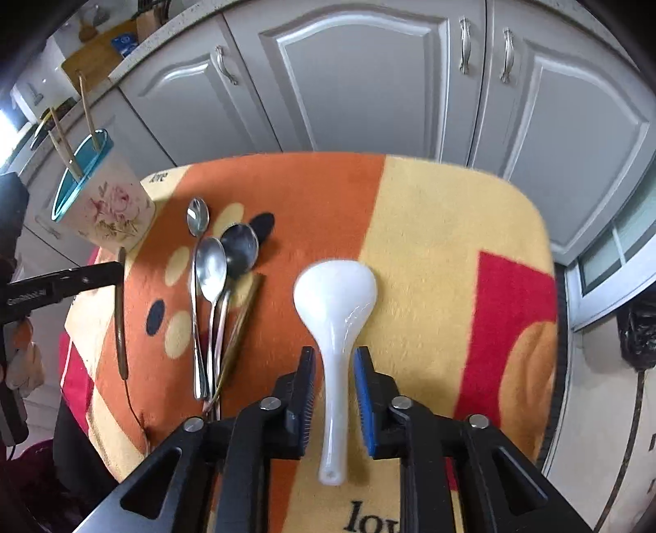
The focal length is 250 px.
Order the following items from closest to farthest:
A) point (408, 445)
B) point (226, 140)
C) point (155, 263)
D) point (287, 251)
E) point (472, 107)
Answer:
1. point (408, 445)
2. point (287, 251)
3. point (155, 263)
4. point (472, 107)
5. point (226, 140)

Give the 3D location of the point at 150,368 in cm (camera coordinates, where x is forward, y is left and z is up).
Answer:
(17.3, 15.7, -6.8)

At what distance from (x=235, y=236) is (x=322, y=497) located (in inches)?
7.58

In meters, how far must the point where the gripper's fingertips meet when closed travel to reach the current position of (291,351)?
0.038

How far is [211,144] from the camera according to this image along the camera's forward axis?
576mm

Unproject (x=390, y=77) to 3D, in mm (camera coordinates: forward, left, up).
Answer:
(313, -105, 370)

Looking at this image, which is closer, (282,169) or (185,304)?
(185,304)

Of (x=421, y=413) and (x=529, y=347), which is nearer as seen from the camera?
(x=421, y=413)

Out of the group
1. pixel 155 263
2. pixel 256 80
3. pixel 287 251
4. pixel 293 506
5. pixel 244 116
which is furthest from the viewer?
pixel 244 116

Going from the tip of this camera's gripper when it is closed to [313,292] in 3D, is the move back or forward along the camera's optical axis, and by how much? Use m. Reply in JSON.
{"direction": "forward", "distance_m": 0.020}

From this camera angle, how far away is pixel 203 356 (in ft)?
0.547

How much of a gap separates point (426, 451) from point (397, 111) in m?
0.512

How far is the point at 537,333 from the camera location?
0.126 metres

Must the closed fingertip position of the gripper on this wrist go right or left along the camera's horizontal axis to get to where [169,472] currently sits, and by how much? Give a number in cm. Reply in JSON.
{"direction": "left", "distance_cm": 4.7}

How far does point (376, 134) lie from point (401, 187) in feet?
1.151

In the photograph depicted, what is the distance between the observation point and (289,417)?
0.245 feet

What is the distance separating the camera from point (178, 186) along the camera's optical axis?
0.272m

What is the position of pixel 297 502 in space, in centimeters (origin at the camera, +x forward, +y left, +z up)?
(11.6, 2.0, -13.2)

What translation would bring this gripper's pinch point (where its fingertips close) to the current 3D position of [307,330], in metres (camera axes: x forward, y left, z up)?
(0.032, 0.016, 0.011)

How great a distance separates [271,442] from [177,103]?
2.480ft

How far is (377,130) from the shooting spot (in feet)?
1.434

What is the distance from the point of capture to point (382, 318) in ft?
0.505

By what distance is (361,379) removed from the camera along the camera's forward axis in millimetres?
95

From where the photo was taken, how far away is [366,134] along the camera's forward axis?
45.4 centimetres

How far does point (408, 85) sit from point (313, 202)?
34.2cm

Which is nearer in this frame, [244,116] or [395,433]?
[395,433]

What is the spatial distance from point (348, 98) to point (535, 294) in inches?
18.09
